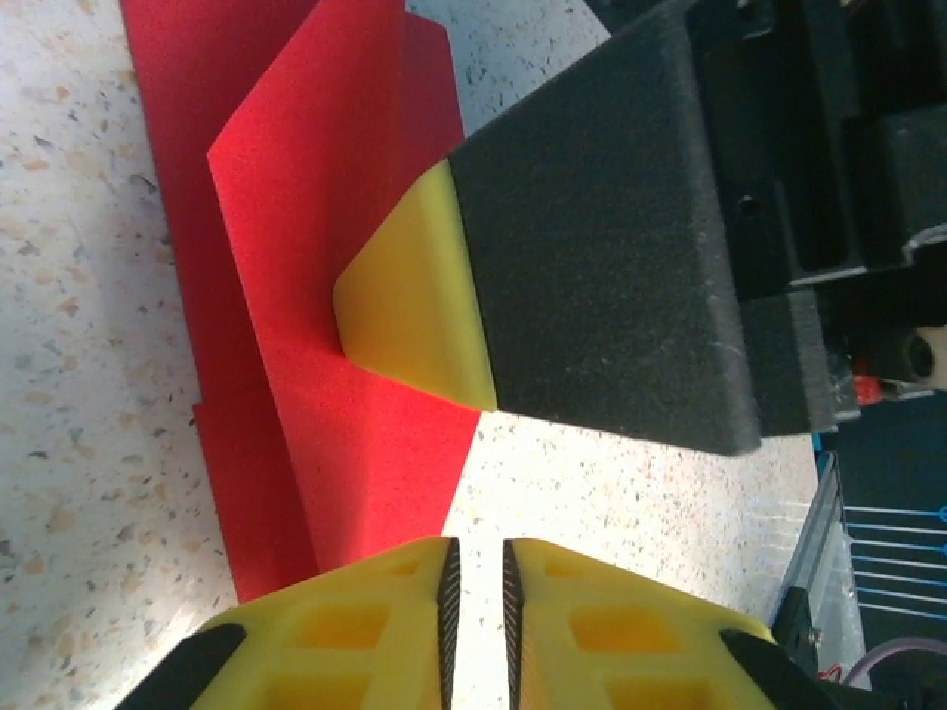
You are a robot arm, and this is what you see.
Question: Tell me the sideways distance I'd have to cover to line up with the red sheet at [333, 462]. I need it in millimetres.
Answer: left 33

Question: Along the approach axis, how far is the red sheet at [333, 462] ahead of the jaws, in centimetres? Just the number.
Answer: 3.4

